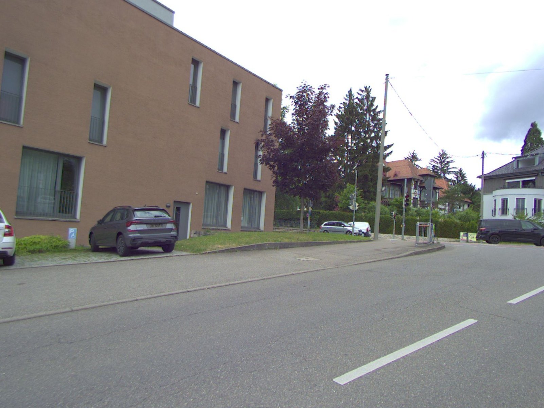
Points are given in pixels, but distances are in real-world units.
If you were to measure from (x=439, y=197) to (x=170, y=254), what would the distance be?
75.8 metres

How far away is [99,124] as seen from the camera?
1488cm

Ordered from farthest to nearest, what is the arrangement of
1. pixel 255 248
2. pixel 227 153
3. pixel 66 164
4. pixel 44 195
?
pixel 227 153 > pixel 66 164 > pixel 44 195 > pixel 255 248

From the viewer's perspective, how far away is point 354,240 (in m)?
15.5

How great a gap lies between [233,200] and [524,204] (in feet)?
151

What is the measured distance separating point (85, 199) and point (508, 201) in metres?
54.0

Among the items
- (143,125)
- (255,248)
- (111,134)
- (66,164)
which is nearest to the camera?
(255,248)

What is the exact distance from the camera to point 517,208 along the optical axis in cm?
4544

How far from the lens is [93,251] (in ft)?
36.4

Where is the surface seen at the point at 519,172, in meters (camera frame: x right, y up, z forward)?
(36.26, 4.43, 50.23)

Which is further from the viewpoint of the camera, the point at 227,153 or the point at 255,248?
the point at 227,153

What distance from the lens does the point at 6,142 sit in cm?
1193

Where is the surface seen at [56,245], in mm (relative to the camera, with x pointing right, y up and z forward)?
(-7864, -1454, 11985)

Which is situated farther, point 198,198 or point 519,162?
point 519,162

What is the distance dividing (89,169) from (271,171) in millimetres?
9452

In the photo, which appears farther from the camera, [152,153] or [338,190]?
[338,190]

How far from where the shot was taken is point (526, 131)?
258 ft

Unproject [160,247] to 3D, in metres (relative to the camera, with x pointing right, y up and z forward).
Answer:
(-3.98, -1.49, 11.77)

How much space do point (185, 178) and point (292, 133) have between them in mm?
6218

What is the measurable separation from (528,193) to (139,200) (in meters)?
52.3

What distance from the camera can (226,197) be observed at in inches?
824

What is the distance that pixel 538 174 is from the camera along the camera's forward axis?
47.9 m

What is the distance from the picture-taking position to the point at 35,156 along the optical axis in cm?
1320
